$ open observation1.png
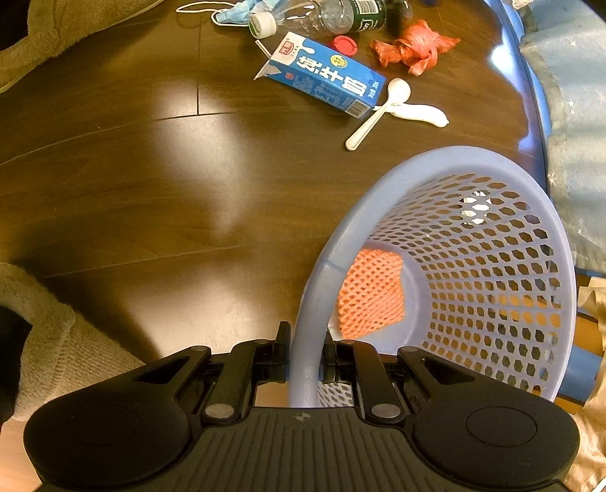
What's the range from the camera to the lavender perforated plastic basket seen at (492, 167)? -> 0.114 meters
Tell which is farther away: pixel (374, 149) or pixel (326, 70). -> pixel (374, 149)
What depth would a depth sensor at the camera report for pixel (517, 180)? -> 0.120 meters
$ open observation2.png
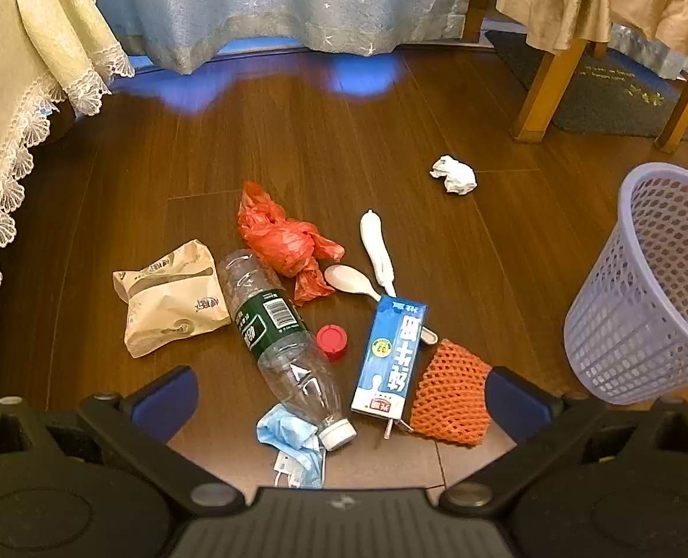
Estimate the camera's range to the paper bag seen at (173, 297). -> 0.438 meters
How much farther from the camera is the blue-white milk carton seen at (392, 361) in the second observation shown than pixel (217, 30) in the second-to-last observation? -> 0.183 meters
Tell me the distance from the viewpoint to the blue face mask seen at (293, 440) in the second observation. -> 0.390 meters
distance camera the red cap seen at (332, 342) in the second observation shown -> 0.455 meters
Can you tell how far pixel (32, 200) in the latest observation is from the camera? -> 0.571 meters
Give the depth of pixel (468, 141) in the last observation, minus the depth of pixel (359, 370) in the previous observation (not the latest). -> 0.580 meters
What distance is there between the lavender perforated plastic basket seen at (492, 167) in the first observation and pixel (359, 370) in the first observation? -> 0.118 meters
